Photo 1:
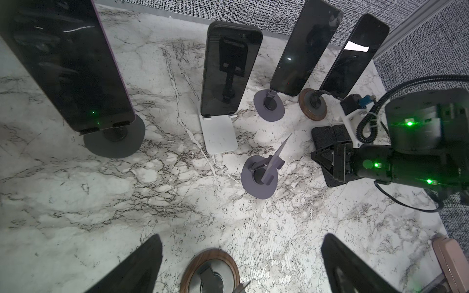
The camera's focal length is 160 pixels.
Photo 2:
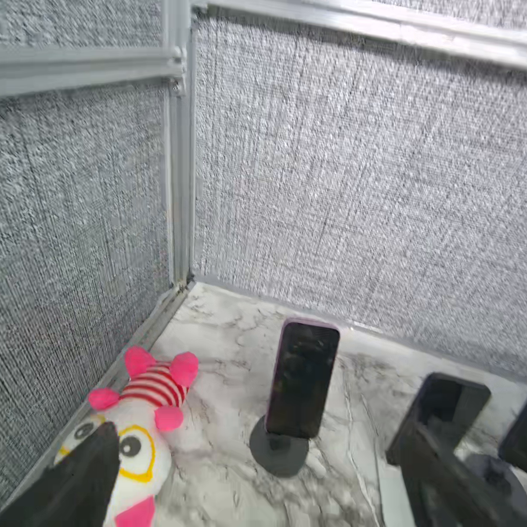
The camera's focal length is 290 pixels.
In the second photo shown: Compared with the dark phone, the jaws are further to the left in the image.
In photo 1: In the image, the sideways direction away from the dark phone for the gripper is left.
